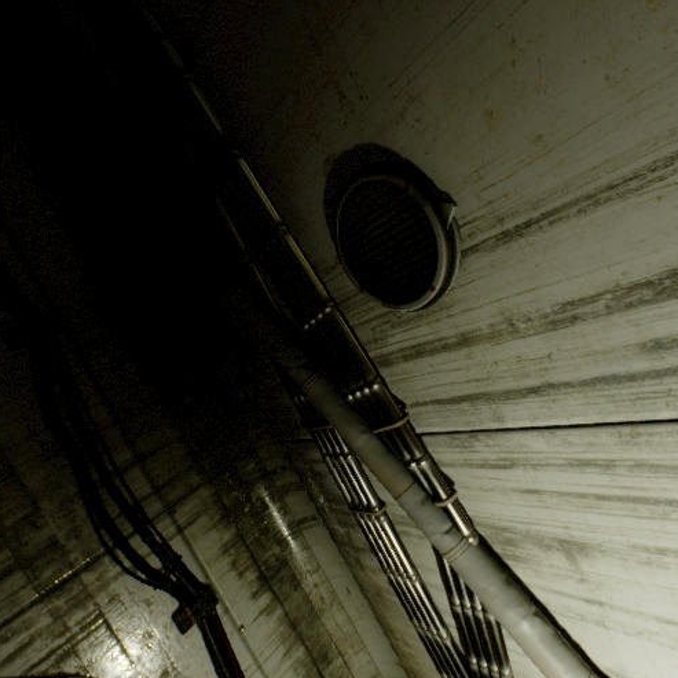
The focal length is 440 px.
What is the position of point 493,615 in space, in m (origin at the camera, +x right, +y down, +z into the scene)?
(1.00, 1.78, 2.84)

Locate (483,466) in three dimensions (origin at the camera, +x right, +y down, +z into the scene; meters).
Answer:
(0.90, 0.79, 2.70)

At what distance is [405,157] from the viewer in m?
2.15

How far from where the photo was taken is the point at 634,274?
164 centimetres

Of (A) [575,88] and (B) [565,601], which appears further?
(B) [565,601]

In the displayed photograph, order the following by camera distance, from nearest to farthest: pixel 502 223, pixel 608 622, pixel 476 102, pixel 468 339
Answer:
pixel 476 102 < pixel 502 223 < pixel 468 339 < pixel 608 622

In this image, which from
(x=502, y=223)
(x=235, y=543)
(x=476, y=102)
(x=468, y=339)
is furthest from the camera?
(x=235, y=543)

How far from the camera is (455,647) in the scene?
3842 mm

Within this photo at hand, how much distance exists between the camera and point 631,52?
4.49 ft

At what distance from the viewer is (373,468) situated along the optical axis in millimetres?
3090

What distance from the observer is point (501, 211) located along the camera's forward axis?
6.28 ft

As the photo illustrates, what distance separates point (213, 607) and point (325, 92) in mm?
4545

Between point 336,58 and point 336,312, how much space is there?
1.44 m

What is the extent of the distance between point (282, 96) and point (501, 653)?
13.3ft

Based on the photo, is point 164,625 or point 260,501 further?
point 260,501

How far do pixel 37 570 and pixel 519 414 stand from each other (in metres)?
4.05

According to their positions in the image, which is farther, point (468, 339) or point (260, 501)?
point (260, 501)

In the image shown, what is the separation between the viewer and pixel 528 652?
272cm

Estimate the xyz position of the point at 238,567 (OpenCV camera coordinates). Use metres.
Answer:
(-1.02, 2.37, 4.68)

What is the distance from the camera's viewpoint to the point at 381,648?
16.8ft

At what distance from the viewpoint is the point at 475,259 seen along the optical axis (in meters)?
2.11

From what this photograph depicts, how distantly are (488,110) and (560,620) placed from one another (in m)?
3.06

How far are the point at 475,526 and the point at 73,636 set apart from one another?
3.47 m
